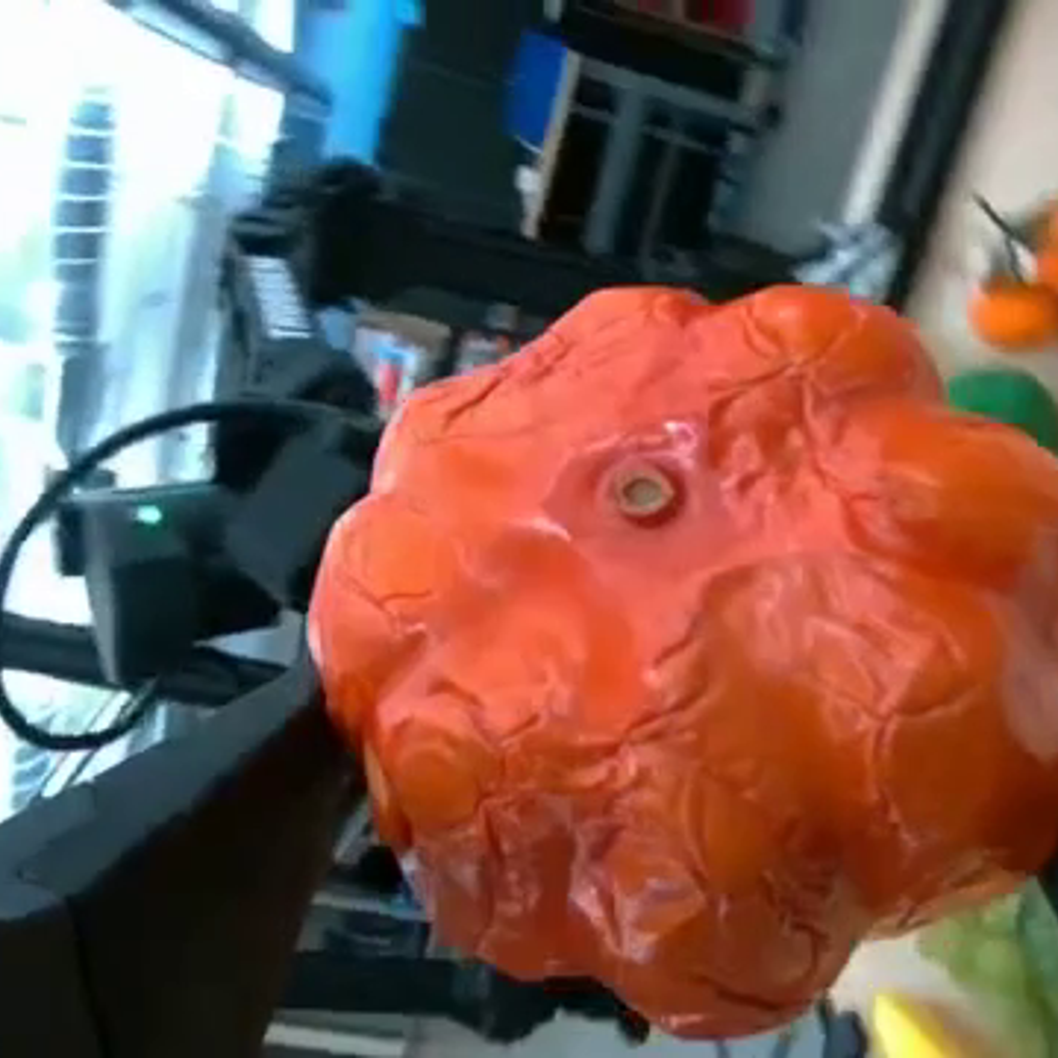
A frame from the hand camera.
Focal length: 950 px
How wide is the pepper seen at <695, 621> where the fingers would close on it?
about 2.7 in

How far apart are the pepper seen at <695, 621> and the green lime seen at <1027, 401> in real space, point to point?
about 16.5 in

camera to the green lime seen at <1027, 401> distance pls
about 17.4 in

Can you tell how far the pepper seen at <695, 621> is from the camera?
about 3.2 in

